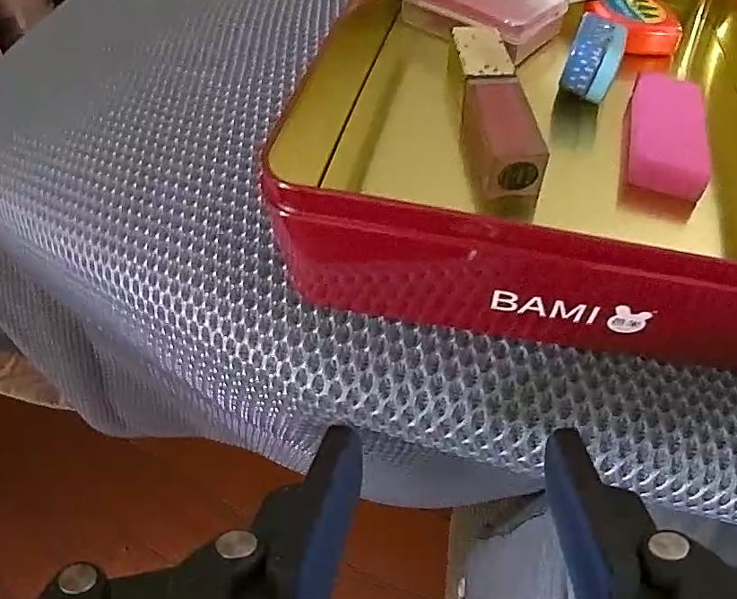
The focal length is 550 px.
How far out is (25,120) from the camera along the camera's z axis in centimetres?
26.3

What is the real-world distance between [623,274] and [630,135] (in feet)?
0.32

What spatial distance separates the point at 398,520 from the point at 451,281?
658mm

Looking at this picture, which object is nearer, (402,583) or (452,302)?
(452,302)

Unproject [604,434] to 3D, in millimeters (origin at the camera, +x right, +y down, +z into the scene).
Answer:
(67, 40, 145)

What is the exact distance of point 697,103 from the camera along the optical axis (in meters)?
0.19

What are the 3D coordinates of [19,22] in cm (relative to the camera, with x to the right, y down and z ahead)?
(-48.1, -35.5, 55.5)

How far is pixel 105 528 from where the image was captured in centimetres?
77.3

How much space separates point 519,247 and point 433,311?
4.4 centimetres

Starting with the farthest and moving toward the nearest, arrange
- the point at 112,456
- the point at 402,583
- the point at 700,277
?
the point at 112,456, the point at 402,583, the point at 700,277

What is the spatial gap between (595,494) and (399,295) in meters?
0.08

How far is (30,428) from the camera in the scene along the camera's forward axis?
2.849 feet

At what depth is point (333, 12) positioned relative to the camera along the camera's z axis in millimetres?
268

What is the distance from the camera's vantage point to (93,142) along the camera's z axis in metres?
0.24

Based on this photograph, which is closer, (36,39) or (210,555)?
(210,555)

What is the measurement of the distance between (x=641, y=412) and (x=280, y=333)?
0.378 feet

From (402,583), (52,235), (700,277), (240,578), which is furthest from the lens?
(402,583)

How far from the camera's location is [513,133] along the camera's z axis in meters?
0.17

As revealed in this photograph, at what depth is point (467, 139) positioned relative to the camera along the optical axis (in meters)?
0.20

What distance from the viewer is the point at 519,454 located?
15.3cm

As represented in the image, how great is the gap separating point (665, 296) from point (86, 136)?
10.23 inches

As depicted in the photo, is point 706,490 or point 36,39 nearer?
point 706,490

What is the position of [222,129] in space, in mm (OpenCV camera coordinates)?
(-66, -73, 228)
